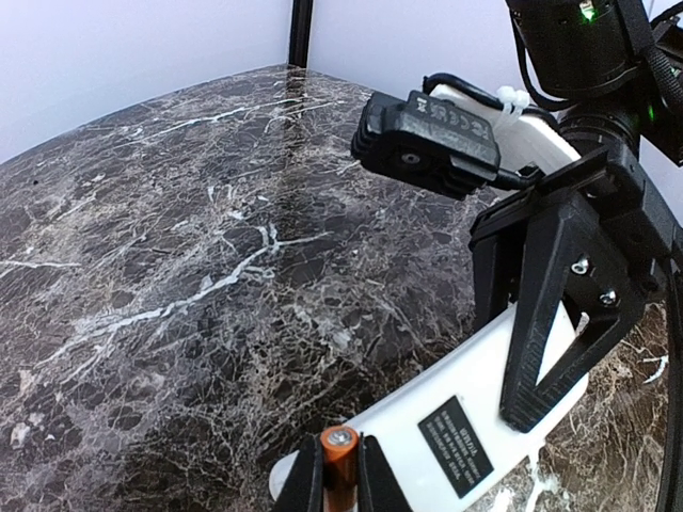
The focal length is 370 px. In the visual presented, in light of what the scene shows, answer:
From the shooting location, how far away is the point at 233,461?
0.15 m

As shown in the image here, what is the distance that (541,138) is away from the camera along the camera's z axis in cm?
12.7

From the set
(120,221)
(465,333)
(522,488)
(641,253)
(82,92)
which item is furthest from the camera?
(82,92)

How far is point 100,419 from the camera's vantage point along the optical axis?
15.4cm

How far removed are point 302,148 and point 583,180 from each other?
0.30m

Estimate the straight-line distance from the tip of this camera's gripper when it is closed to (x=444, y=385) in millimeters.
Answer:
40

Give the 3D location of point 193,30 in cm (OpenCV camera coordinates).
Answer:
(-22.8, -37.2, 49.1)

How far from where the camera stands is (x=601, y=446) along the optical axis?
166 mm

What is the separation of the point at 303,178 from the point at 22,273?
26.1cm

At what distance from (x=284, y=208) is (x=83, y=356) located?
0.19m

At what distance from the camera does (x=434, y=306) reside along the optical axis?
0.24 metres

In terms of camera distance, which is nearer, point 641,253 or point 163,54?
point 641,253

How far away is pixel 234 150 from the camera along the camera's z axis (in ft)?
1.19

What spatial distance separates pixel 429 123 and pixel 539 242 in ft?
0.19

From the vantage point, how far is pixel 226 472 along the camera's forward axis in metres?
0.15

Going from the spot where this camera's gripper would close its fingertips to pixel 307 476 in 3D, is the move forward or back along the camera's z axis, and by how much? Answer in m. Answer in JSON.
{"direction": "back", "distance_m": 0.021}

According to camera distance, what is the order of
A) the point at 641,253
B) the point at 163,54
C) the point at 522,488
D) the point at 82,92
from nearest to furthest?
the point at 641,253
the point at 522,488
the point at 82,92
the point at 163,54

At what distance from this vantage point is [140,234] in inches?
10.20

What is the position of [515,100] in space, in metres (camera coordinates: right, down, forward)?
(0.070, -0.060, 0.119)

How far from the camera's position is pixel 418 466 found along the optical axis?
0.10 metres

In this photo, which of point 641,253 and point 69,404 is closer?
point 641,253

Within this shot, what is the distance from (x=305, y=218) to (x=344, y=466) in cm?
22.8

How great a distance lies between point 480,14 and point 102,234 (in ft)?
1.95

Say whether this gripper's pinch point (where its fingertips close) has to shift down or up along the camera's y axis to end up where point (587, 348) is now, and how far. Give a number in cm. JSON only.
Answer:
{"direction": "up", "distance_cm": 1.9}

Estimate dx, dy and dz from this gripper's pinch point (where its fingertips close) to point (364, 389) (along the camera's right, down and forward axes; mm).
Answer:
(15, 18, 99)

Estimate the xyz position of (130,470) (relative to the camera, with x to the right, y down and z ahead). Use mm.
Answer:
(-99, 104, 139)

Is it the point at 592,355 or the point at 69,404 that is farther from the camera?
the point at 69,404
